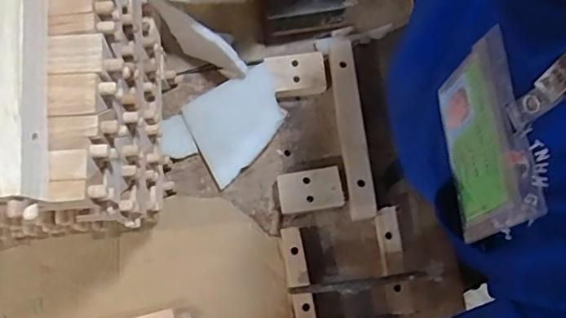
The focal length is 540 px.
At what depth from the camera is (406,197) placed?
69.6 centimetres

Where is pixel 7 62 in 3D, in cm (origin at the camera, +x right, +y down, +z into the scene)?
(-20.3, -7.1, 40.0)

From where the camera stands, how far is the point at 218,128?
69.0cm

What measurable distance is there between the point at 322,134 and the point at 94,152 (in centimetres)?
34.5

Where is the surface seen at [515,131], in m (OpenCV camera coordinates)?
(0.117, -0.014, 0.275)

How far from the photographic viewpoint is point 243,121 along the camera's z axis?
69.2 cm

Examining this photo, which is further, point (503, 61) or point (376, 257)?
point (376, 257)

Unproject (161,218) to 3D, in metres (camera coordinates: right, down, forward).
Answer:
(-0.153, 0.074, 0.683)

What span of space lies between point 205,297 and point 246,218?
0.356 feet

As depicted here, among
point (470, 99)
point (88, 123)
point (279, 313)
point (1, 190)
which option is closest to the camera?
point (470, 99)

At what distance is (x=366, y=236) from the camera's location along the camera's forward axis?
698mm

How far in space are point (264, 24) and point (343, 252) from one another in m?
0.317

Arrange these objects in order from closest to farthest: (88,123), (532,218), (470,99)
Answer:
(532,218) < (470,99) < (88,123)

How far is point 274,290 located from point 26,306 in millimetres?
308

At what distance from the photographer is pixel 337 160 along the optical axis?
27.56 inches

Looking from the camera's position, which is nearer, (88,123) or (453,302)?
(88,123)

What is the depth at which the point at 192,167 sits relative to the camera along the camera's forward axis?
703mm

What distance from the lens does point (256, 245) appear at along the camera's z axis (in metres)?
0.685

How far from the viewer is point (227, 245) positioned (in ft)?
2.245

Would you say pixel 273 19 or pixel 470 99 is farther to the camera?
pixel 273 19

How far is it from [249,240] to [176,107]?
0.202 m

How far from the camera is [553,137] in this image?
25.6cm

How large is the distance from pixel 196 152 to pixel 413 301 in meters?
0.331
